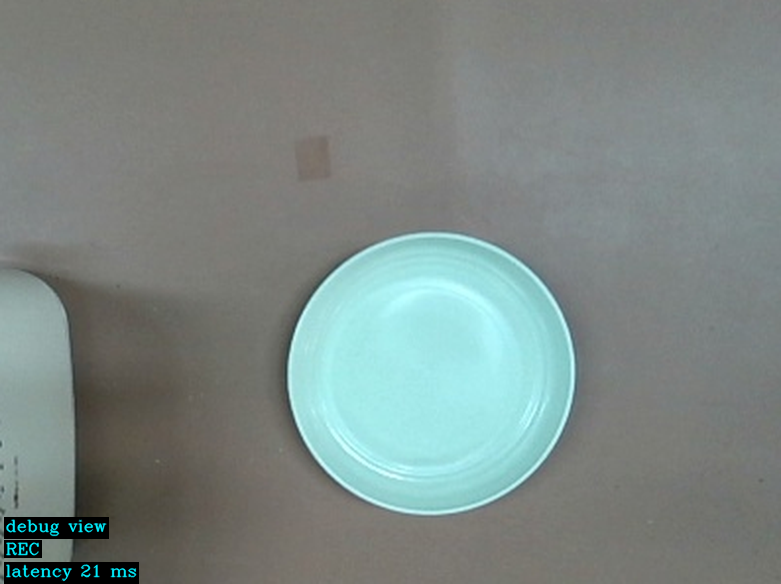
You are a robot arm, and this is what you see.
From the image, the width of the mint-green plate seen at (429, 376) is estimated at 20.0 cm.
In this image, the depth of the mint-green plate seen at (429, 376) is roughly 54.8 cm.
